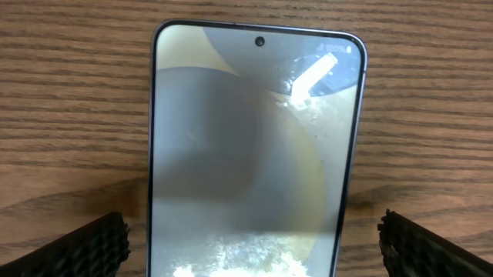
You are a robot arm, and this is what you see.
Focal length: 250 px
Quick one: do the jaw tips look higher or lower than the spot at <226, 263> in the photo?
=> The jaw tips are higher in the photo.
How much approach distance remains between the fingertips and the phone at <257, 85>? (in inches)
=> 0.8 in more.
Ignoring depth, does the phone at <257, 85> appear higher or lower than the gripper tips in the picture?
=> In the picture, the phone at <257, 85> appears higher than the gripper tips.
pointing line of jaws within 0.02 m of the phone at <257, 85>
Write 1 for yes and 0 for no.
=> 0
